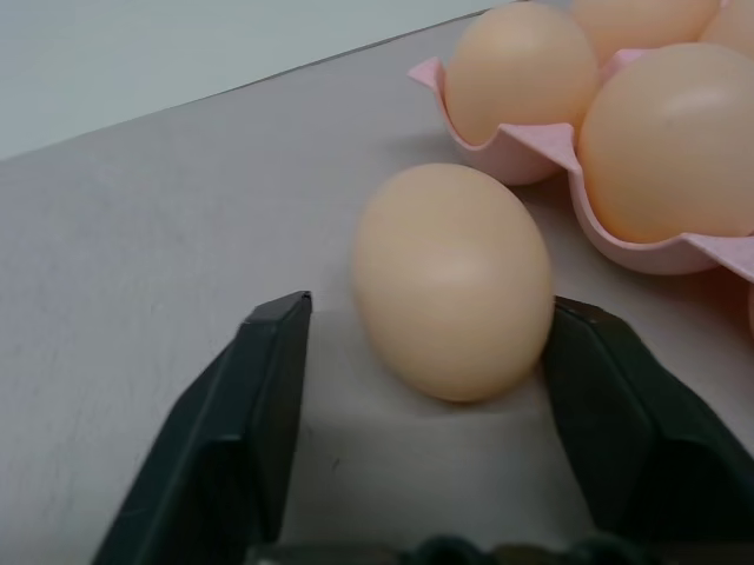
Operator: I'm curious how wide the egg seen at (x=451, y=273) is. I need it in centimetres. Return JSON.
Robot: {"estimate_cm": 3.7}
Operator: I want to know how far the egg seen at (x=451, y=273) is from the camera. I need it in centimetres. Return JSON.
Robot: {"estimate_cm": 7.9}
